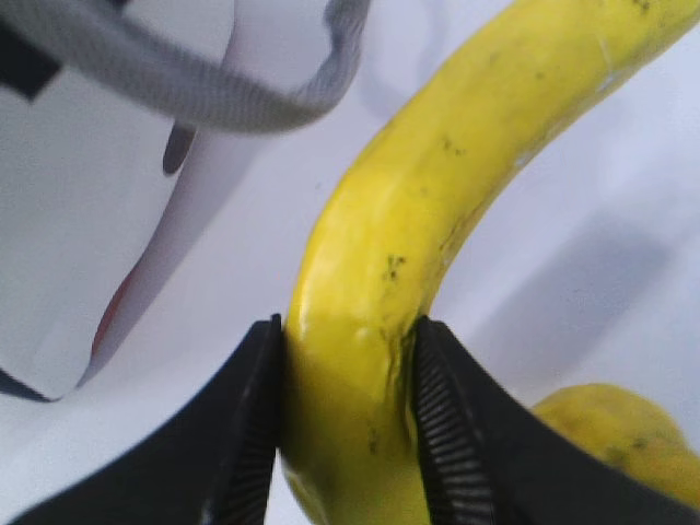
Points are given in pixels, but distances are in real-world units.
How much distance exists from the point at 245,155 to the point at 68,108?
6.01 inches

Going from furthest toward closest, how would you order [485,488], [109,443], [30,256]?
[109,443], [30,256], [485,488]

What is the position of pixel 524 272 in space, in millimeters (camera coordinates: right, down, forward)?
(90, 16, 282)

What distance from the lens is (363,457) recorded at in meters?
0.106

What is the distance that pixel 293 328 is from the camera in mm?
109

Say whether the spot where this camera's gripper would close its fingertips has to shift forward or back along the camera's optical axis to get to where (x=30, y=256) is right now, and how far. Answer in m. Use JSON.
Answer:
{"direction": "forward", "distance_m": 0.039}

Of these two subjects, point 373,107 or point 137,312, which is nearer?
point 137,312

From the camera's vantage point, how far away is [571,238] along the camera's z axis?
295 mm

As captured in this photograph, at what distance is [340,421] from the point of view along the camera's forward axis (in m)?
0.106

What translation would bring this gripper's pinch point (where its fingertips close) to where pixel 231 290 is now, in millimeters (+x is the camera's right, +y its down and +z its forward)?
(-58, -2, 139)

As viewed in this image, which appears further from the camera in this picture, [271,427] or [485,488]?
[271,427]

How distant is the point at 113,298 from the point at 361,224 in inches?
6.11

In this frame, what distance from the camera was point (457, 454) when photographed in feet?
0.264

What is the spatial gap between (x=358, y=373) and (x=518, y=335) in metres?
0.183

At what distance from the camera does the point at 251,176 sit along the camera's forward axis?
0.938ft

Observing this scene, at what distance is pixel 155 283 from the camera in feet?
0.841

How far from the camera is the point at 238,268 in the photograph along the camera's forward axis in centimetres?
26.5

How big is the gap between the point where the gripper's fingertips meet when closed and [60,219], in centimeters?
10.3

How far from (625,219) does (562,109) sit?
0.733ft

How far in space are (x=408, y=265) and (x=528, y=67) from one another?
4.6 cm

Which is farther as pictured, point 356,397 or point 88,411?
point 88,411

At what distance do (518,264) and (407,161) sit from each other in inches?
7.66

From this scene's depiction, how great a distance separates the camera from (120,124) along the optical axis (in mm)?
168

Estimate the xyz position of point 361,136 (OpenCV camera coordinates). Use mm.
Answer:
(5, -60, 304)

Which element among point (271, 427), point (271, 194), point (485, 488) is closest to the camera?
point (485, 488)

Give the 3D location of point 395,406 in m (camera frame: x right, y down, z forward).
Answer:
(0.009, 0.033, 0.108)

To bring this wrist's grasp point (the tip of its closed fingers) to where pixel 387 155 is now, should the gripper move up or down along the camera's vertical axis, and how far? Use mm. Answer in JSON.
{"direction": "up", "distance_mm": 43}
